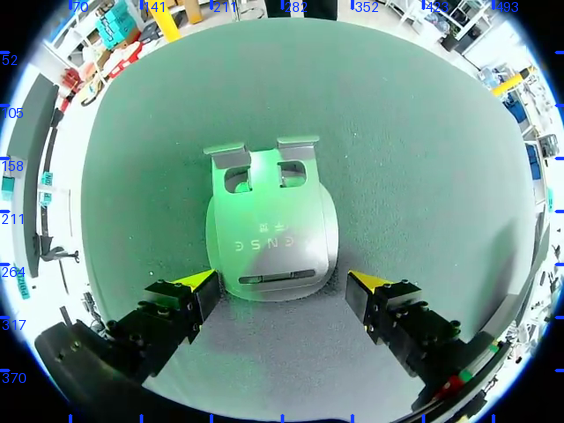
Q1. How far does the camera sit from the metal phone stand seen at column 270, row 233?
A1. 3.8 inches

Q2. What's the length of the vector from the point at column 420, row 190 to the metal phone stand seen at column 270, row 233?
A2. 4.9 inches

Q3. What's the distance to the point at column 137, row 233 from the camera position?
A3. 4.3 inches

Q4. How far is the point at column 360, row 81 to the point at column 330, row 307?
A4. 7.2 inches

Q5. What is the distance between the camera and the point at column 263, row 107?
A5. 4.7 inches

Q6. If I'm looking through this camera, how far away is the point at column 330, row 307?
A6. 4.4 inches

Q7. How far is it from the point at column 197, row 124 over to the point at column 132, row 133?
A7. 2.8 inches

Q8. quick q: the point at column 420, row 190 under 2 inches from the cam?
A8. no

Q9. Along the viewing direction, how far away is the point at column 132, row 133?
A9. 4.5 inches

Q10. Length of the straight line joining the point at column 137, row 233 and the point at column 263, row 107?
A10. 5.3 inches

